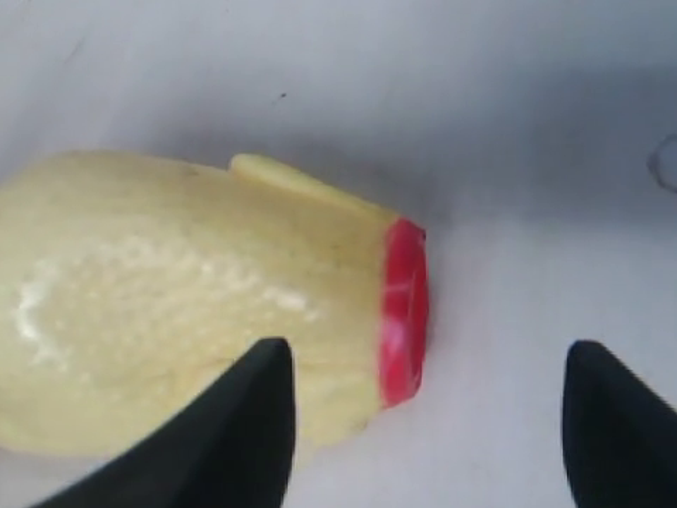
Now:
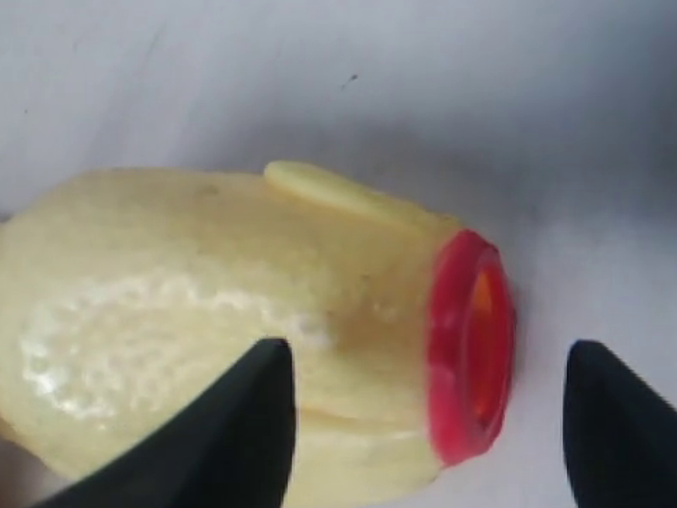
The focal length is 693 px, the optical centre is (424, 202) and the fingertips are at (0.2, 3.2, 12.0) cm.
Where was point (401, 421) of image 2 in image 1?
[356, 369]
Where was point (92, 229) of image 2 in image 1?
[92, 196]
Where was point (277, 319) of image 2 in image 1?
[262, 279]
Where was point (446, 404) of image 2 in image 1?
[393, 353]
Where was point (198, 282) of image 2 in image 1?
[194, 245]
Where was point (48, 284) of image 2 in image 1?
[51, 241]
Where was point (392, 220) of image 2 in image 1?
[347, 205]
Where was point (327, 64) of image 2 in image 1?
[256, 80]
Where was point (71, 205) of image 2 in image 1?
[66, 175]
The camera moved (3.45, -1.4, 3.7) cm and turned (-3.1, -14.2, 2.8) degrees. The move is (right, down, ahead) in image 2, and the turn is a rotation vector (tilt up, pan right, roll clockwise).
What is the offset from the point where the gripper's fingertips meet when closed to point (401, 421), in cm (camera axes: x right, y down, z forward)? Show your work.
In image 1: (356, 369)
Lens distortion: small
With the camera's turn undone = (356, 369) rotated by (3.1, 14.2, -2.8) degrees = (536, 330)
Shift in x = 536 - 401 = 135 px
Pixels from centre = 536 - 424 = 112 px
Depth = (focal length * move right - pixels from centre * move ahead) / shift = (693 * 3.45 - 112 * 3.7) / 135 = (2390.85 - 414.4) / 135 = 1976.45 / 135 = 14.6 cm
Right of the camera = (x - centre x) * depth / focal length = (401 - 424) * 14.6 / 693 = -0.5 cm
Down from the camera = (y - centre y) * depth / focal length = (421 - 202) * 14.6 / 693 = 4.6 cm
Offset = (right, down, depth) - fingertips = (-0.5, 4.6, 14.6) - (0.2, 3.2, 12.0) = (-0.7, 1.4, 2.6) cm
If I closed now, would that point be between the fingertips? no
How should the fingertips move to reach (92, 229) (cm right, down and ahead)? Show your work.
In image 1: (92, 196)
Lens distortion: small
With the camera's turn undone = (92, 196) rotated by (3.1, 14.2, -2.8) degrees = (283, 171)
Shift in x = 283 - 92 = 191 px
Pixels from centre = 283 - 424 = -141 px
Depth = (focal length * move right - pixels from centre * move ahead) / shift = (693 * 3.45 - (-141) * 3.7) / 191 = (2390.85 - (-521.7)) / 191 = 2912.55 / 191 = 15.2 cm
Right of the camera = (x - centre x) * depth / focal length = (92 - 424) * 15.2 / 693 = -7.3 cm
Down from the camera = (y - centre y) * depth / focal length = (229 - 202) * 15.2 / 693 = 0.6 cm
Offset = (right, down, depth) - fingertips = (-7.3, 0.6, 15.2) - (0.2, 3.2, 12.0) = (-7.5, -2.6, 3.2) cm
If I closed now, would that point be between the fingertips? no
